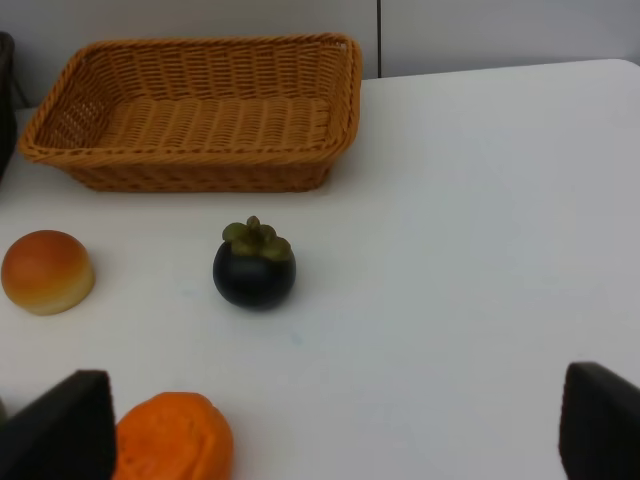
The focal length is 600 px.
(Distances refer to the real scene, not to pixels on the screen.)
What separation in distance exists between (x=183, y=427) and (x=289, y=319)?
129mm

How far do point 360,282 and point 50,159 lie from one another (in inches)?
11.00

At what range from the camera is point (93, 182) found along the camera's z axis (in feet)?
1.822

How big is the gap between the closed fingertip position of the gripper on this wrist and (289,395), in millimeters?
301

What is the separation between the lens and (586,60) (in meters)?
0.691

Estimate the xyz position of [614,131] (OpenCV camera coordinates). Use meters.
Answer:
(0.278, -0.106, 0.571)

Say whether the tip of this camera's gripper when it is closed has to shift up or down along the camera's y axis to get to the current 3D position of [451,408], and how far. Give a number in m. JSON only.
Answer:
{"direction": "down", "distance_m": 0.076}

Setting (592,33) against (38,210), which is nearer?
(38,210)

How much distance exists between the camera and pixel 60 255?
0.468 m

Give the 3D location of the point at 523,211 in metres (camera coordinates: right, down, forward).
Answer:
(0.173, -0.027, 0.510)

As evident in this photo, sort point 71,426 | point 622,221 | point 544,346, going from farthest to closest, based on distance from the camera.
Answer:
1. point 622,221
2. point 544,346
3. point 71,426

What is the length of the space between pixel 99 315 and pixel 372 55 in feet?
1.386

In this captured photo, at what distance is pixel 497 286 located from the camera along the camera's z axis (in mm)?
458

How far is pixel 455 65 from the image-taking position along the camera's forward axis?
704 millimetres

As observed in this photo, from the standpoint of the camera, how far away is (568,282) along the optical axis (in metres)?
0.455

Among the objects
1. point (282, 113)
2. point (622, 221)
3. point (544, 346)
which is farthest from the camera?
point (282, 113)

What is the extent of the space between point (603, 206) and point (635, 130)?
0.115 metres

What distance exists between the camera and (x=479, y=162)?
22.00 inches

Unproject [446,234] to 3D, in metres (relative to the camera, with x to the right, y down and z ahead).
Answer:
(0.107, -0.008, 0.500)

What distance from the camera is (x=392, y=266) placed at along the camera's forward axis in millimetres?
482

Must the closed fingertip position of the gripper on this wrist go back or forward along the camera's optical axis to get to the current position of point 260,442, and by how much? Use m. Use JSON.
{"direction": "forward", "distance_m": 0.270}

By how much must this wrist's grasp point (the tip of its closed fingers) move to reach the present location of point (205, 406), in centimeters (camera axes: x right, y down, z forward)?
(-7.3, 6.7, 24.5)

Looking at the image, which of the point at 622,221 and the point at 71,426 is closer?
the point at 71,426

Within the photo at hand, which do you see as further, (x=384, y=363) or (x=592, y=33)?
(x=592, y=33)

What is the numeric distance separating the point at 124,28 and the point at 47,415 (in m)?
0.660

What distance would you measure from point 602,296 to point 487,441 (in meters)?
0.149

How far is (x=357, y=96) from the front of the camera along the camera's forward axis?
0.550m
